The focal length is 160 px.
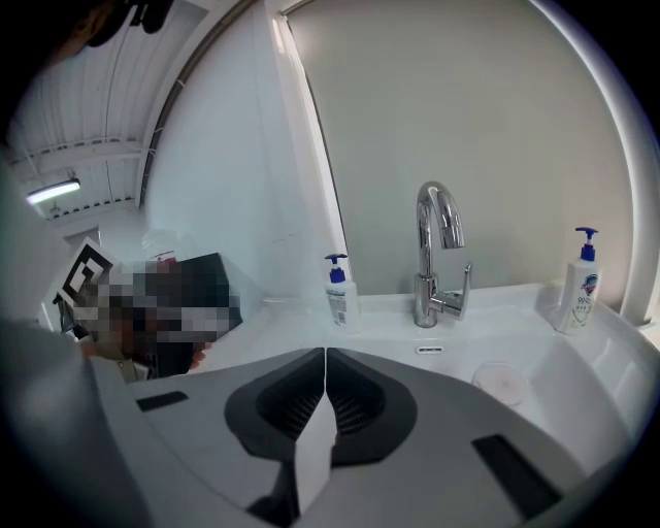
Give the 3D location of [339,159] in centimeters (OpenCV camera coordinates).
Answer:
(3.4, -35.3, 45.3)

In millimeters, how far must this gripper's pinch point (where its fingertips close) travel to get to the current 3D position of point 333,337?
257

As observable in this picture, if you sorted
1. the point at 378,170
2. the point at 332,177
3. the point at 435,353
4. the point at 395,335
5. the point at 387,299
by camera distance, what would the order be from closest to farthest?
the point at 435,353 → the point at 395,335 → the point at 387,299 → the point at 378,170 → the point at 332,177

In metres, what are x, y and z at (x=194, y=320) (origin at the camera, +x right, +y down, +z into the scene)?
(-0.554, 0.220, 0.504)

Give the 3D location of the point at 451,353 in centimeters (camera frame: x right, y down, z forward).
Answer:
(22.3, 15.9, 22.1)

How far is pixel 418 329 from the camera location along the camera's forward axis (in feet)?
0.93

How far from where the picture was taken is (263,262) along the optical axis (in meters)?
0.52

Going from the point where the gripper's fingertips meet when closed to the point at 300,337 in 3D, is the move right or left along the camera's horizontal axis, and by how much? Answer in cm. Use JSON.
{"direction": "left", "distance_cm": 6.4}

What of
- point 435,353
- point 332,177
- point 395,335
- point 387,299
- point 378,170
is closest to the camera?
point 435,353

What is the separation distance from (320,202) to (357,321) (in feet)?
1.12

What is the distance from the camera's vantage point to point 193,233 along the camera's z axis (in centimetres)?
74.2

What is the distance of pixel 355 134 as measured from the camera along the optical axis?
0.41 metres

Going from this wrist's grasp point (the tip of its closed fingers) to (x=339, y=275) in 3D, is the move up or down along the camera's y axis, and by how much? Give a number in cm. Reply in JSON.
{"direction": "up", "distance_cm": 3.5}

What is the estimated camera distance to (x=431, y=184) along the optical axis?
15.2cm

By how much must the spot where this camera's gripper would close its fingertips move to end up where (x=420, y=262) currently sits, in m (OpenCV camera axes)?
(0.177, -0.061, 0.161)

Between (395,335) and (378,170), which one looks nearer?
(395,335)

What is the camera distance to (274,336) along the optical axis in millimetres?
385

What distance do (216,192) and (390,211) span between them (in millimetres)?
693

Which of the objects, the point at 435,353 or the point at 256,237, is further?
the point at 256,237

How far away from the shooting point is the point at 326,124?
1.406ft

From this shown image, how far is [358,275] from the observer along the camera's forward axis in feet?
1.79

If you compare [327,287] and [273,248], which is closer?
[327,287]

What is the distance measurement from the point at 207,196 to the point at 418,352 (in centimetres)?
94.1

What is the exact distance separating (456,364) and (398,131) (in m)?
0.59

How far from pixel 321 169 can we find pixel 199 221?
70.1 centimetres

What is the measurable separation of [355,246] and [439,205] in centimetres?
38.2

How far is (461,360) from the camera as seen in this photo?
0.20 m
